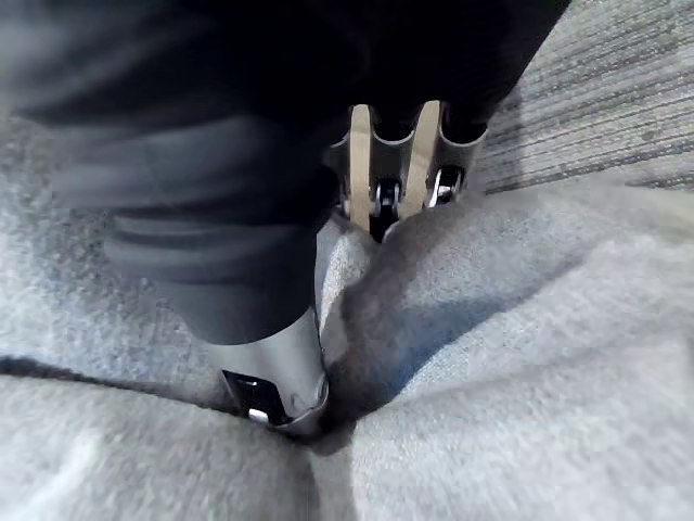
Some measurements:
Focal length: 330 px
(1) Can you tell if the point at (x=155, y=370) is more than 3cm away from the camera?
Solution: Yes
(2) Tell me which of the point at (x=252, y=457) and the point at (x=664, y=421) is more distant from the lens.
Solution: The farther one is the point at (x=252, y=457).
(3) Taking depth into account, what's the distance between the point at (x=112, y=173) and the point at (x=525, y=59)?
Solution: Around 8.4cm.
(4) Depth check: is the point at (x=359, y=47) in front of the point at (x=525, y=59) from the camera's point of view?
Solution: Yes
